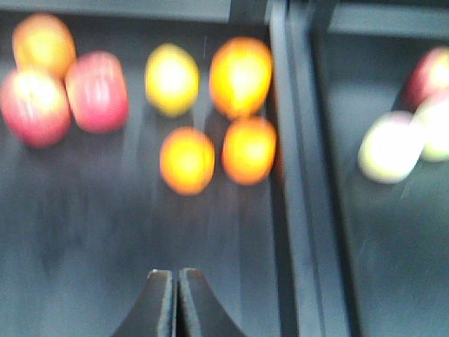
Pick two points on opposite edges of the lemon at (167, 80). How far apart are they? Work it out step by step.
Real size ≈ 8.0 cm
Edges: (145, 80), (198, 80)
Size in the image = 198 − 145 = 53 px
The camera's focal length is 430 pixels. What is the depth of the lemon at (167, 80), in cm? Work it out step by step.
Distance = focal length × real size / size in the image = 430 × 8.0 / 53 = 64.9 cm
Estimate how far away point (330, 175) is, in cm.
58.4
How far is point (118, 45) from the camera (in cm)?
78.2
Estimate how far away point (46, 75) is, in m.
0.638
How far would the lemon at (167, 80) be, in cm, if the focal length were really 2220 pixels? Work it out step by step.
Distance = focal length × real size / size in the image = 2220 × 8.0 / 53 = 335.1 cm
